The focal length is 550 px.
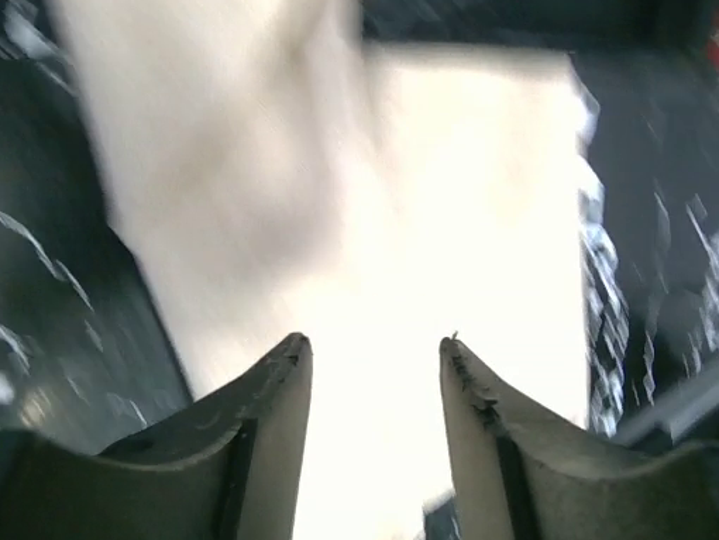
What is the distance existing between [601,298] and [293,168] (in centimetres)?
18.6

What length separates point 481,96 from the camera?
0.203 m

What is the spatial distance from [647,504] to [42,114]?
158 mm

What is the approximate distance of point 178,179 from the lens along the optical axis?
0.165 meters

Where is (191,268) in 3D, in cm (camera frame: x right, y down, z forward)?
(-5.3, 0.0, 17.5)

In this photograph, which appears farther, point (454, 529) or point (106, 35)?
point (454, 529)

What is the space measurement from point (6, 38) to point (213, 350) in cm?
10.4

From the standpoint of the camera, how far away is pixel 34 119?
0.144 metres

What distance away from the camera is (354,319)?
21.0 cm

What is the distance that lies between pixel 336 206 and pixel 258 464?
11.4 centimetres

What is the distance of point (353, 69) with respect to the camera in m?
0.178

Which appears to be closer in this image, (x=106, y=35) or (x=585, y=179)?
(x=106, y=35)

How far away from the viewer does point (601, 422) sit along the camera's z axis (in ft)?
1.060

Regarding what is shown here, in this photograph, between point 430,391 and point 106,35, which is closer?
point 106,35

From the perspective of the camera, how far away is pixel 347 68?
0.177 meters

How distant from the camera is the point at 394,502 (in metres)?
0.254

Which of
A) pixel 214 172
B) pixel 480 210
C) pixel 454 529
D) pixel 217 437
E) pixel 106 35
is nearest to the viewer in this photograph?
pixel 217 437

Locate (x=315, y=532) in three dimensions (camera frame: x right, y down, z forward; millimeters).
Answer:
(-19, 114, 236)

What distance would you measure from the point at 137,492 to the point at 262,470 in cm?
4.8

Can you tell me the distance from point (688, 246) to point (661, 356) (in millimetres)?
73

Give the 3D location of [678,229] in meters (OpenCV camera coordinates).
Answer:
(0.177, -0.023, 0.294)

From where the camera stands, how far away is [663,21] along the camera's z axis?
11.3 cm

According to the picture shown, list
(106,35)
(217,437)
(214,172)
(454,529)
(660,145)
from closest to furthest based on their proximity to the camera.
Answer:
(217,437) < (106,35) < (214,172) < (660,145) < (454,529)
